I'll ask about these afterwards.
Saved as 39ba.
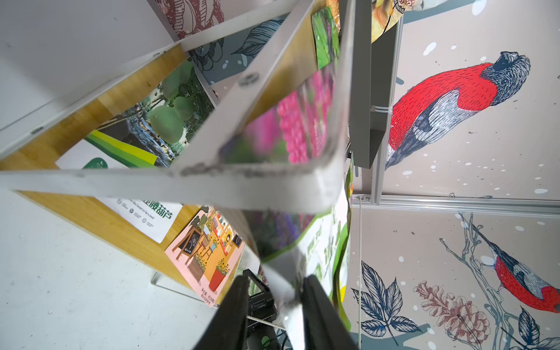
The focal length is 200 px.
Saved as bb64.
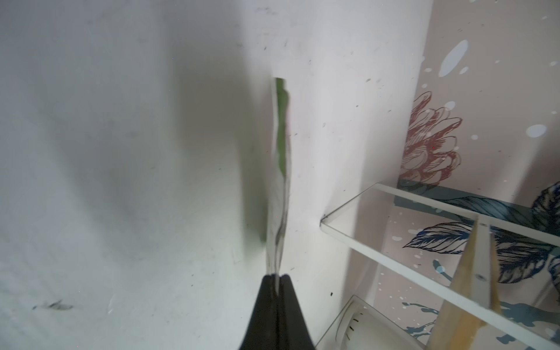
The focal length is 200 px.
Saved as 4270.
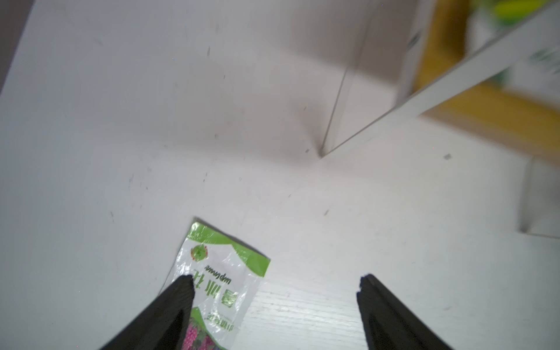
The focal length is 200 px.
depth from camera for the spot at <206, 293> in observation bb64 152 millimetres
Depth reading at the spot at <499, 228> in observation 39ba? 623 millimetres
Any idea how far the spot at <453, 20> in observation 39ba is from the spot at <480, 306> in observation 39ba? 686 millimetres
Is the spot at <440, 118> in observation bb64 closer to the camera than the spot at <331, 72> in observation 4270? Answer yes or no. No
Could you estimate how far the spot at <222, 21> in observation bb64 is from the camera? 118 millimetres
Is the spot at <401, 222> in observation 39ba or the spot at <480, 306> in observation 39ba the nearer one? The spot at <480, 306> in observation 39ba
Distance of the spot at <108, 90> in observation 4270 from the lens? 257 millimetres
